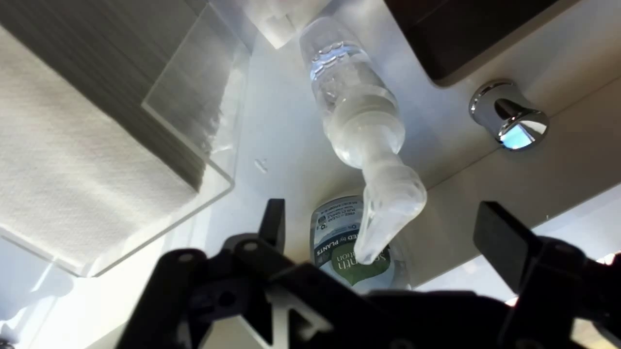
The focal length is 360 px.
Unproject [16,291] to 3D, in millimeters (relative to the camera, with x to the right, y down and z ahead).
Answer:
(-359, 140, 432)

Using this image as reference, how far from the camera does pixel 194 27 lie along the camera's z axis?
21.7 centimetres

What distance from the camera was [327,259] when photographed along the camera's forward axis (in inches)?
12.97

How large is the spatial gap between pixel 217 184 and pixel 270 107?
17.4 centimetres

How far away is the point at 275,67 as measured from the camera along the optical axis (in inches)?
11.56

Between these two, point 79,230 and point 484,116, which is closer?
point 79,230

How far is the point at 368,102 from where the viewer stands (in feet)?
0.638

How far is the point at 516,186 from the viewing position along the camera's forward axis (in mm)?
334

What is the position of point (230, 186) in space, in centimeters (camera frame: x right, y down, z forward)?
(-3.5, 0.5, 15.2)

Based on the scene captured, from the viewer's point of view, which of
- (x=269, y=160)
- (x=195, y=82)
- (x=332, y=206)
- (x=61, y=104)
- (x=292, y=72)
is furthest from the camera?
(x=332, y=206)

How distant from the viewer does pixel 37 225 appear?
15.2 centimetres

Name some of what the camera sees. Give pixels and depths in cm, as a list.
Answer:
- pump (368, 128): 18.5 cm
- soap (334, 247): 33.4 cm

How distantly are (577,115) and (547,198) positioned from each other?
99 millimetres

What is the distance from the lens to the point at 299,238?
0.414 metres

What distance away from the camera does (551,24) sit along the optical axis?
30.3 centimetres

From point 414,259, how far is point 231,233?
0.650ft

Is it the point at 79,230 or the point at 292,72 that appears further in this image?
the point at 292,72

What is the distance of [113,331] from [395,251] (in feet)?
1.387
